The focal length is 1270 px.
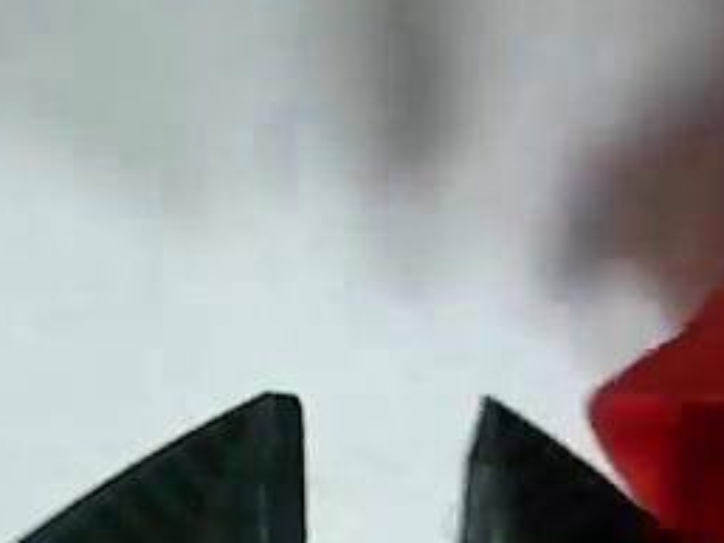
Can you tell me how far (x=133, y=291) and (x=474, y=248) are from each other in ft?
0.14

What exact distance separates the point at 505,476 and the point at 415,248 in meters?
0.03

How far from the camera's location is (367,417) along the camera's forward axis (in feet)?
0.50

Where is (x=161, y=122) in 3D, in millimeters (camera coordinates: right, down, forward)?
(-22, -16, 138)

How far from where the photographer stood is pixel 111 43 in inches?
5.29

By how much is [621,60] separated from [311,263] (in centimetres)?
4.2

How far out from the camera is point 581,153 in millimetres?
125

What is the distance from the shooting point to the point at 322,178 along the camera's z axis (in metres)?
0.14

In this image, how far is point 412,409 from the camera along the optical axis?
14.8 centimetres

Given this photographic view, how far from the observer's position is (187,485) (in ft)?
0.39

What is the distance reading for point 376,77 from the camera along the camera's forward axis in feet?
0.42

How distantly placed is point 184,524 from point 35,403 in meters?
0.06

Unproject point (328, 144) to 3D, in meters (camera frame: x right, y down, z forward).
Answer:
(-0.004, -0.013, 0.133)

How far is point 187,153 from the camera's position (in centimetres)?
13.9

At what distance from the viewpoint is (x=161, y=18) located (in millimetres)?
131

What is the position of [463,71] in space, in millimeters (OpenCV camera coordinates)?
(10, -20, 124)
